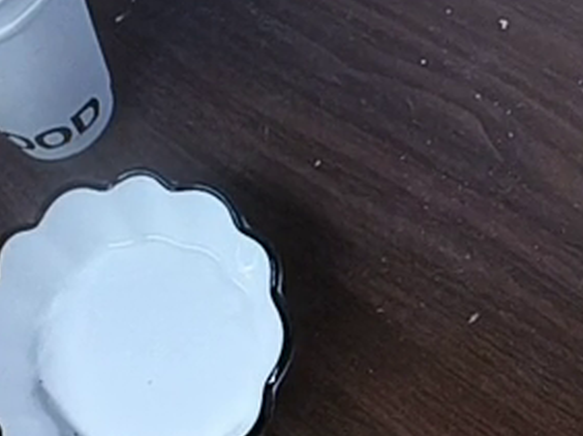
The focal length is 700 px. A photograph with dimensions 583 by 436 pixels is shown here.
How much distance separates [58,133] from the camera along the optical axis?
0.34 m

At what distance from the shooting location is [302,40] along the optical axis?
14.89 inches

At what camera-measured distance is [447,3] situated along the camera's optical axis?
38.1cm

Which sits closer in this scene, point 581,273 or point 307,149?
point 581,273

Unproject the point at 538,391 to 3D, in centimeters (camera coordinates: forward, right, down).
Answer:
(28.3, 10.5, 7.6)

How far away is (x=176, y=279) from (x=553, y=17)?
9.92 inches

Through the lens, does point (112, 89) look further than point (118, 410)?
Yes

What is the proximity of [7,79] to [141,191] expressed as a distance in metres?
0.08

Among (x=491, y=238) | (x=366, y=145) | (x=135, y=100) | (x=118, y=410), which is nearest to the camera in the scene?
(x=118, y=410)

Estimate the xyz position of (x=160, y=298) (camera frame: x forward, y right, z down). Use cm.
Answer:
(31.0, -5.9, 3.6)

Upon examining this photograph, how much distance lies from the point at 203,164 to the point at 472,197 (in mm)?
133

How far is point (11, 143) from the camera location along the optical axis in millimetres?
370

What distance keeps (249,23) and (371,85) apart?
82 mm

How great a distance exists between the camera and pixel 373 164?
34.0cm

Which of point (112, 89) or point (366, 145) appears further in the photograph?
point (112, 89)

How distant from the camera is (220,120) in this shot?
0.36 meters

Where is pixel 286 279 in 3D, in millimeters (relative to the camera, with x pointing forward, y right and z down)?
(319, -2, 28)

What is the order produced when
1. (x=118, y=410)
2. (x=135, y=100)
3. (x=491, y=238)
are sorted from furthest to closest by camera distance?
(x=135, y=100), (x=491, y=238), (x=118, y=410)

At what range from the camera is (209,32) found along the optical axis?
1.274 feet

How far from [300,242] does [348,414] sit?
83mm

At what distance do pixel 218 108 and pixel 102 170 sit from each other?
69mm

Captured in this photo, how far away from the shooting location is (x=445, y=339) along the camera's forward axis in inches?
11.75

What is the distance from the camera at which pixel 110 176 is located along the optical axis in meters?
0.35
